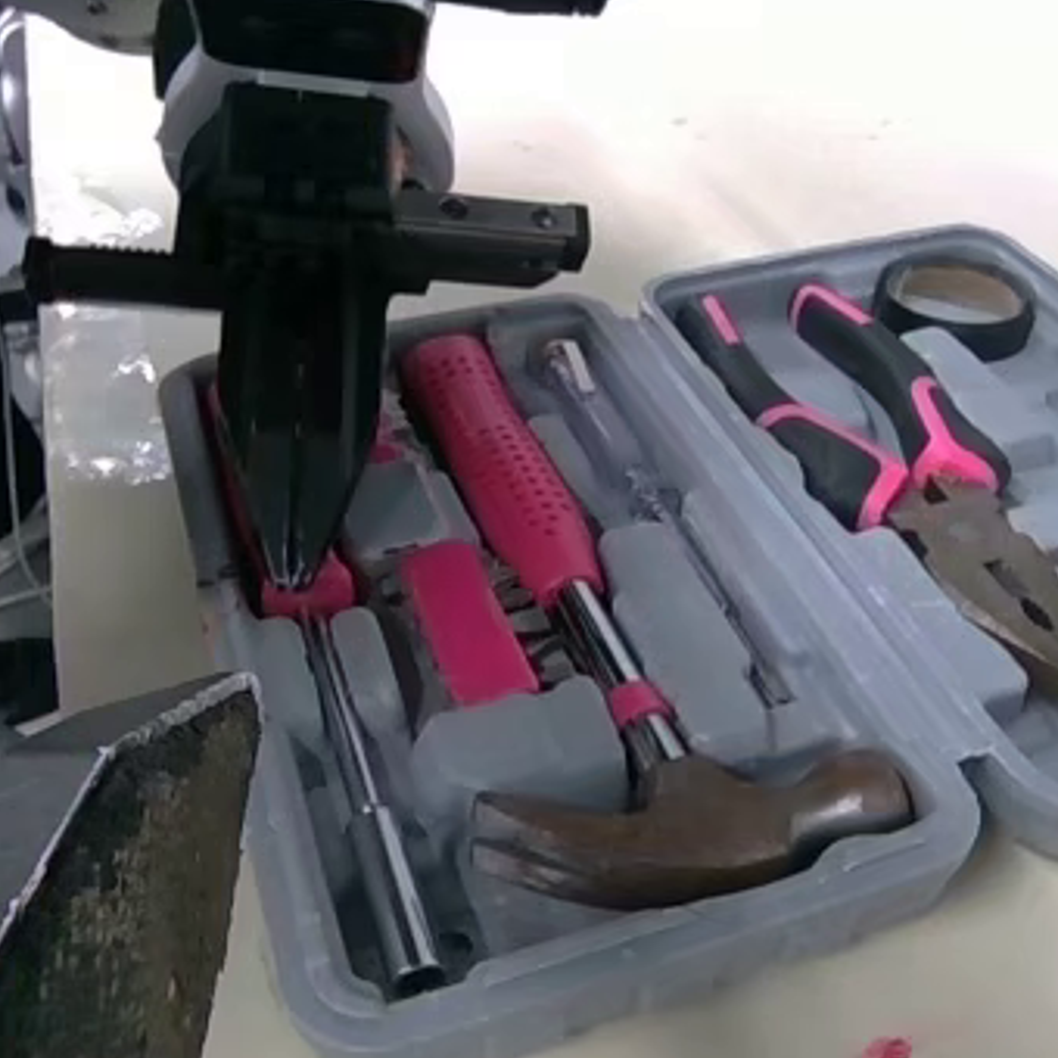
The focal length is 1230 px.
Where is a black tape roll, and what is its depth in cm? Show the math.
Position in the image: (981, 303)
Endpoints: (880, 278), (1031, 327)
Size in the image = √((1031 − 880)² + (327 − 278)²) = 159 px
Real size ≈ 4.3 cm
Distance from the camera = focal length × real size / size in the image = 1230 × 4.3 / 159 = 33.3 cm
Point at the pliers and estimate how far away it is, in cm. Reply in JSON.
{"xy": [931, 490], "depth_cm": 27.7}
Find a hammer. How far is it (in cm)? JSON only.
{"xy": [711, 832], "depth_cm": 20.8}
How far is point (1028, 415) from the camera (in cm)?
29.6
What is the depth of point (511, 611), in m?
0.253
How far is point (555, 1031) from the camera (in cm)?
19.4
